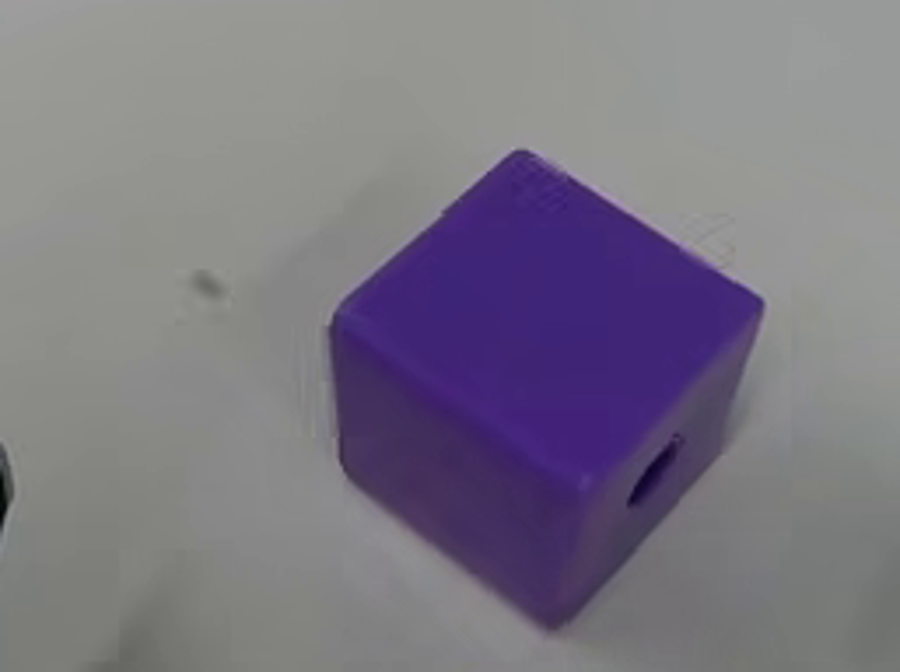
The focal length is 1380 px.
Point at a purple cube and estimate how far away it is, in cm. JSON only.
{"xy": [544, 383], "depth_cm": 11.8}
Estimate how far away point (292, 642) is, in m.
0.135
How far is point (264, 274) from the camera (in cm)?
16.2
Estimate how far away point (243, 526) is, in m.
0.143
